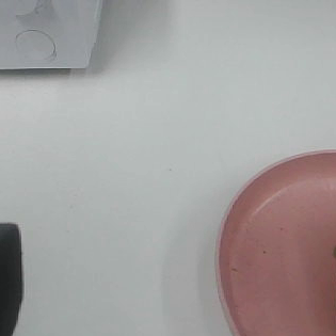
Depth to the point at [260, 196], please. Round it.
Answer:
41 centimetres
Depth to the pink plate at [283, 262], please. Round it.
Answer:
39 centimetres
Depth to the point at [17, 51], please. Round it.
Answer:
50 centimetres
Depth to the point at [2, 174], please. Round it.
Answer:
46 centimetres
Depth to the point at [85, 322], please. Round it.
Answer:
37 centimetres
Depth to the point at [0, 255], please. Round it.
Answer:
10 centimetres
